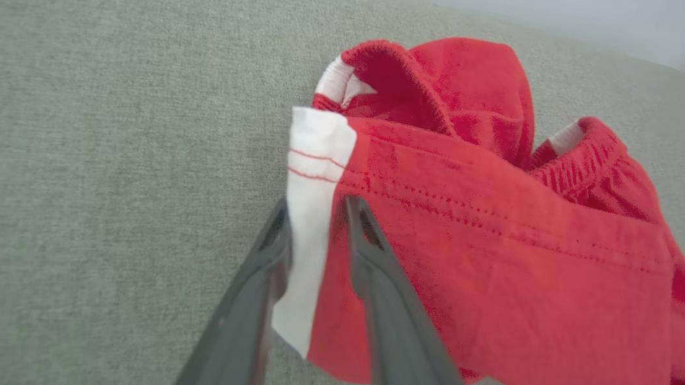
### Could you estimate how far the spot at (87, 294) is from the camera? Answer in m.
Depth: 0.090 m.

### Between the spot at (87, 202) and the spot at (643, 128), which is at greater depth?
That would be the spot at (643, 128).

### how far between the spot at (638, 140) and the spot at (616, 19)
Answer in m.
I'd say 0.349 m.

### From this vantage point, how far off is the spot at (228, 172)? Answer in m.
Approximately 0.115 m.

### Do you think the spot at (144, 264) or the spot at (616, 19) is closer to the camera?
The spot at (144, 264) is in front.

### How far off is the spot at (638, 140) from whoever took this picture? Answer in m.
Around 0.215 m.

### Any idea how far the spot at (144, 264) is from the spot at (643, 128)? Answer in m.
The distance is about 0.304 m.

